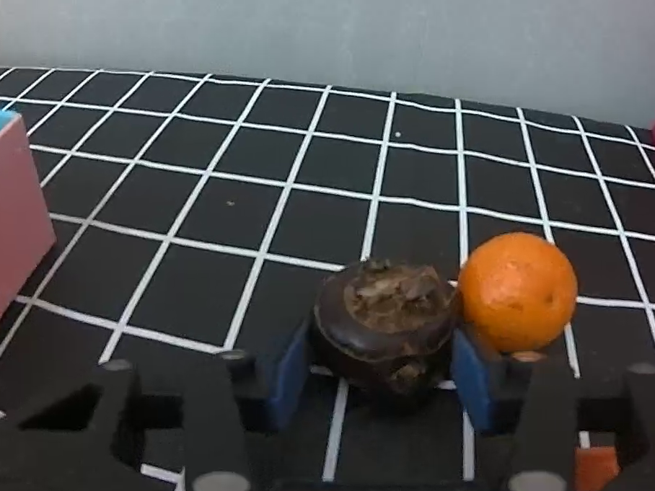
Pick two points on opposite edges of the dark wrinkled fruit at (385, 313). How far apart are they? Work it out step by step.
True size ≈ 4.0 cm
Edges: (370, 394), (395, 262)
Apparent size = √((395 − 370)² + (394 − 262)²) = 134 px
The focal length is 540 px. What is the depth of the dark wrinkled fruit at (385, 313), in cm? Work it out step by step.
Distance = focal length × true size ÷ apparent size = 540 × 4.0 ÷ 134 = 16.1 cm
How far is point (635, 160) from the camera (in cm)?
29.0
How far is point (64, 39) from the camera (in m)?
0.337
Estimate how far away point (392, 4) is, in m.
0.317
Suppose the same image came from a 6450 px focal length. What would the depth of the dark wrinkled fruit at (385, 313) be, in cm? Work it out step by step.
Distance = focal length × true size ÷ apparent size = 6450 × 4.0 ÷ 134 = 192.5 cm
